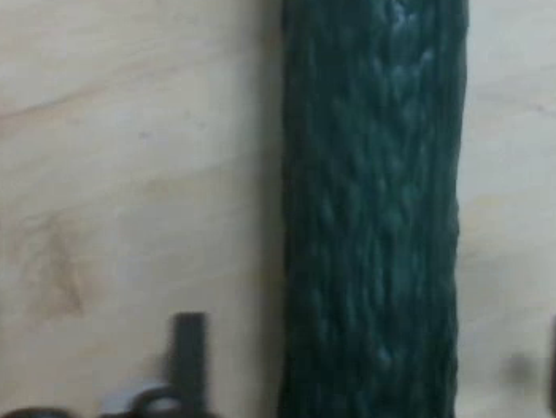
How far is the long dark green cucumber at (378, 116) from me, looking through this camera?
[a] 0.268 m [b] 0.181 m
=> b
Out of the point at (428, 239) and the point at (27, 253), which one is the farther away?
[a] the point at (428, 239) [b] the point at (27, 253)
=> b
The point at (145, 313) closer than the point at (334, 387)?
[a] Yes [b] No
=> b
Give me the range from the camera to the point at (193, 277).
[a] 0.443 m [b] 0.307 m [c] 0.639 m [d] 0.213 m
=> d
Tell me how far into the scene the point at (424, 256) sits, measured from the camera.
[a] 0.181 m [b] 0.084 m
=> a
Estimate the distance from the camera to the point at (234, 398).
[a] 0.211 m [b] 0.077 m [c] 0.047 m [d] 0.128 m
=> a
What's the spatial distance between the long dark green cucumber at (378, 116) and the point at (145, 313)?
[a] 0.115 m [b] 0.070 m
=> b
